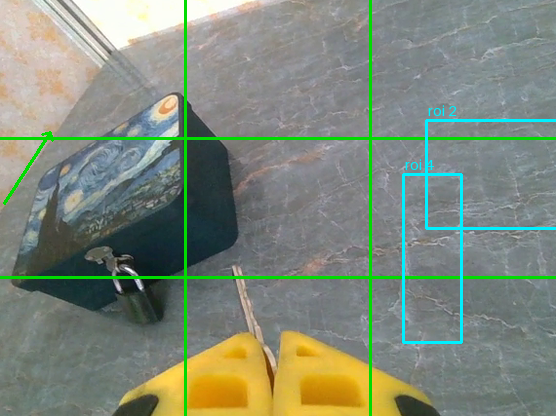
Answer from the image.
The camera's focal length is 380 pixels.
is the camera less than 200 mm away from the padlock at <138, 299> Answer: Nope
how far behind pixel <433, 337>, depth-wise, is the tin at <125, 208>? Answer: 68 mm
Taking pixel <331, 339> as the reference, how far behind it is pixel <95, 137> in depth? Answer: 310 mm
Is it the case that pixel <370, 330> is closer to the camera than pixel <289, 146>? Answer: Yep
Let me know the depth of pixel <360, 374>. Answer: 71 mm
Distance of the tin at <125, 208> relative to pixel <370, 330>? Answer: 185 mm
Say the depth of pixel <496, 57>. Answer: 282 mm
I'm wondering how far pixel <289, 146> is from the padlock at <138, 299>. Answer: 178 mm
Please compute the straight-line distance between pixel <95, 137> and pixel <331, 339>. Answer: 464 mm
